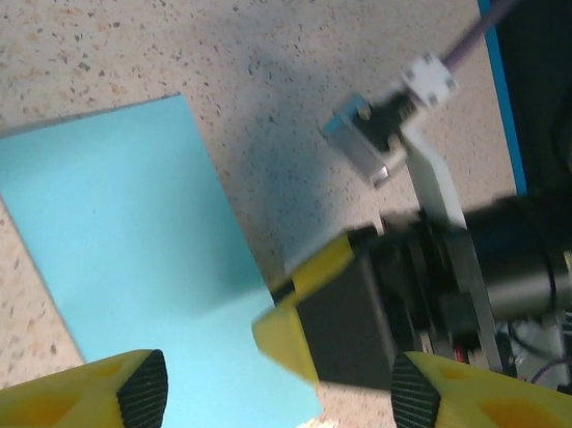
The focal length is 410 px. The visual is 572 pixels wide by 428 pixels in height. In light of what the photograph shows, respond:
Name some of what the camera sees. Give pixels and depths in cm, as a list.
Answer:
- paper (128, 265): 18.8 cm

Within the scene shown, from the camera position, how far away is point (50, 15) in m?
0.171

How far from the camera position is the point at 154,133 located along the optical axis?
20.1cm

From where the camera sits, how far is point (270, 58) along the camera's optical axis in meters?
0.258

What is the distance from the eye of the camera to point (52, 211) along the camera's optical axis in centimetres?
16.7

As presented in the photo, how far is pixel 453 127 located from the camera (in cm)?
43.5

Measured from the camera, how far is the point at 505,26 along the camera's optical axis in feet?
1.814

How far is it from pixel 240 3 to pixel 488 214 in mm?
184

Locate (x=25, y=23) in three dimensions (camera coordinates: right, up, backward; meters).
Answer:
(-0.108, 0.079, -0.165)

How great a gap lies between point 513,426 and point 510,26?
615 mm

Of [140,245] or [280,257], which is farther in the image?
[280,257]

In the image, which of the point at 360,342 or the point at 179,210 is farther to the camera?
the point at 179,210

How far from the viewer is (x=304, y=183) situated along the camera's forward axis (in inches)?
10.78

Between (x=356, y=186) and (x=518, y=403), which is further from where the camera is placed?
(x=356, y=186)

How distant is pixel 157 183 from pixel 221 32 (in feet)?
0.326

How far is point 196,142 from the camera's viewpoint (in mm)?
218

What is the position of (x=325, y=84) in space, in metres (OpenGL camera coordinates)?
(0.028, 0.093, -0.294)

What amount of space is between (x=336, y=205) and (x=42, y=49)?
0.200 metres
